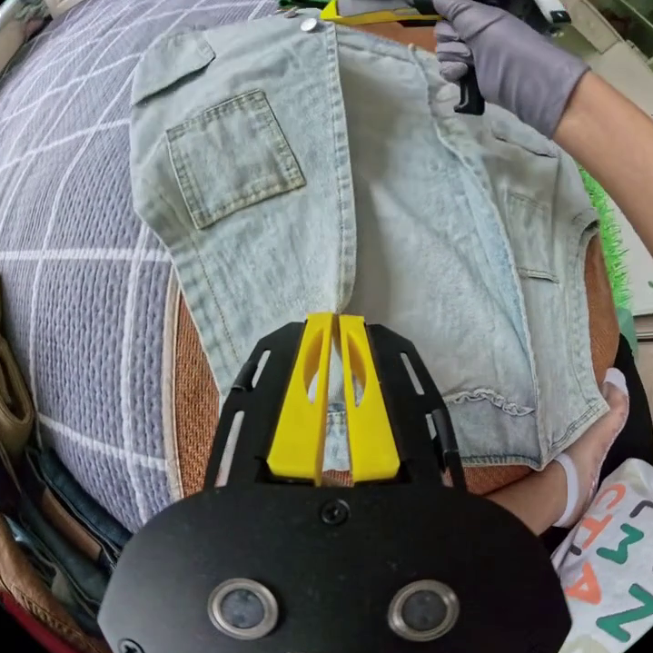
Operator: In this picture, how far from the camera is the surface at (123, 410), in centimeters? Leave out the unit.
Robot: 23.2
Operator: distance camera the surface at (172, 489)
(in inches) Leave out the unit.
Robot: 9.1
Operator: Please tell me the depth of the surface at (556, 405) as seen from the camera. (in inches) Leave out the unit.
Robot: 11.4
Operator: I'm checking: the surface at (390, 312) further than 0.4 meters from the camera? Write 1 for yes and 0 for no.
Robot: 0
